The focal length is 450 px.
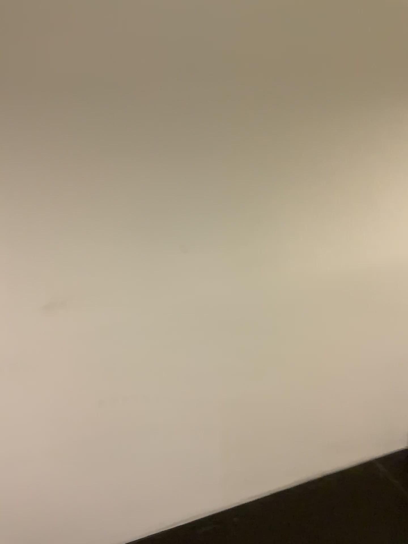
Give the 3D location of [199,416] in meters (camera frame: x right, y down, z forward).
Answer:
(-0.01, 0.52, 1.56)

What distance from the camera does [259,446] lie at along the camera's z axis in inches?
66.3

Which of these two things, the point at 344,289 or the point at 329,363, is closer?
the point at 344,289

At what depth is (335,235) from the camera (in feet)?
4.91

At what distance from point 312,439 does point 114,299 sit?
1.02 metres

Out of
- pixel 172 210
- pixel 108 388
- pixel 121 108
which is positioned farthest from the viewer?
pixel 108 388

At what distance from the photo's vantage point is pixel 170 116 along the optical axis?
47.1 inches

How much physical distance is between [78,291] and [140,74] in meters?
0.60

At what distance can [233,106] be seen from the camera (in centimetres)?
126

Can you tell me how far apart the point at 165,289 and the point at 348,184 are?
66 cm

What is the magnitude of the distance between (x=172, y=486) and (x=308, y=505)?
1.76ft

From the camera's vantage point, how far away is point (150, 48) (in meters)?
1.13

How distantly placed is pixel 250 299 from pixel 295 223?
286mm

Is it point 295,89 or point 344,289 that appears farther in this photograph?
point 344,289

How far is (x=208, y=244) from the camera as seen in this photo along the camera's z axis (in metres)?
1.36

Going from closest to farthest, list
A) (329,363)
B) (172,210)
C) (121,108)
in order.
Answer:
1. (121,108)
2. (172,210)
3. (329,363)

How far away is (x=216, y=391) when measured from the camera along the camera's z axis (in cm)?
155

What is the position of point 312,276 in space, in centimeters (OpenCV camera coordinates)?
(37, 3, 154)

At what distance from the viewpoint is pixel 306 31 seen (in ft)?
4.06

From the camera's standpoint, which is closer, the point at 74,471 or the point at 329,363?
the point at 74,471

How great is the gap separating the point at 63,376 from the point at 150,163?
666 mm

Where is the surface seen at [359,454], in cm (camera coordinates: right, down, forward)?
(64, 78, 187)

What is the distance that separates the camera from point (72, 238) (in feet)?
3.99
